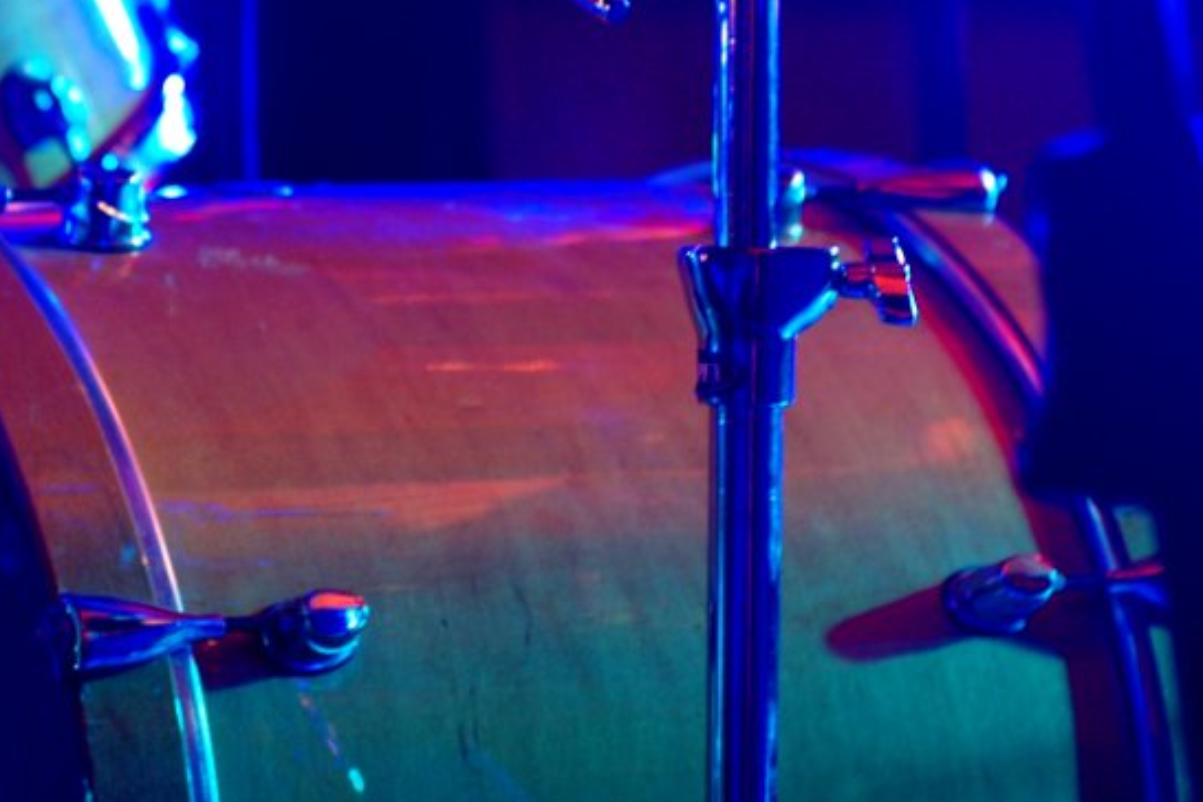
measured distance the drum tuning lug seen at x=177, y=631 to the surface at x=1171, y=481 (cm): 52
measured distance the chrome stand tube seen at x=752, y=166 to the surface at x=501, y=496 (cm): 21
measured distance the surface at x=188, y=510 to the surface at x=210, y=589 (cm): 3
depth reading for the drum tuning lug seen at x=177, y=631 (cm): 133
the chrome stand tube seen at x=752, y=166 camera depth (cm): 127
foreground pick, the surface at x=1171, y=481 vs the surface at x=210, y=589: surface at x=1171, y=481
